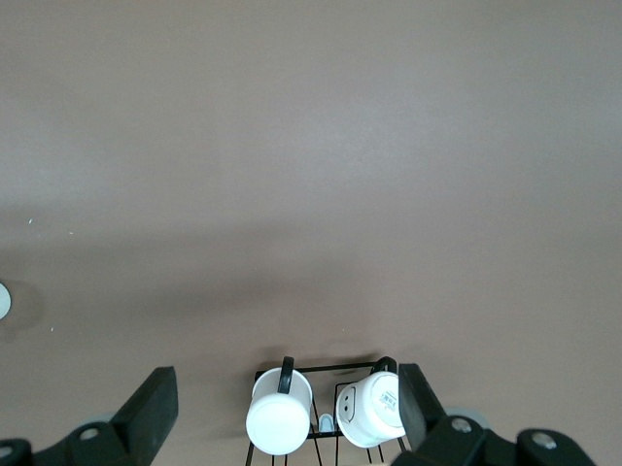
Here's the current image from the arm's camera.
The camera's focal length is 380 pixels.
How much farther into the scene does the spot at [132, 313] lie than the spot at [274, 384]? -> In this image, the spot at [132, 313] is behind the spot at [274, 384] by roughly 9.3 cm.
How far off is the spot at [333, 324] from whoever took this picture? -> From the lens, the spot at [333, 324] is about 64.6 cm away.
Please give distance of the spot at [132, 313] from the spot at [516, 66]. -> As the crow flies, the spot at [132, 313] to the spot at [516, 66] is 74.5 cm.
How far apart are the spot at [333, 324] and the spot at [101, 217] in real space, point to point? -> A string stretched from the spot at [333, 324] to the spot at [101, 217] would measure 42.3 cm.
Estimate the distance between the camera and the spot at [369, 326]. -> The distance from the camera to the spot at [369, 326] is 64.8 cm.
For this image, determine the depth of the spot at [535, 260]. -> The depth at the spot at [535, 260] is 63.7 cm.
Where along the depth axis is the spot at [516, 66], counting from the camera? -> Along the camera's viewing axis, the spot at [516, 66] is 58.9 cm out.
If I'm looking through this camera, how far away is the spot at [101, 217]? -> The spot at [101, 217] sits 60.9 cm from the camera.
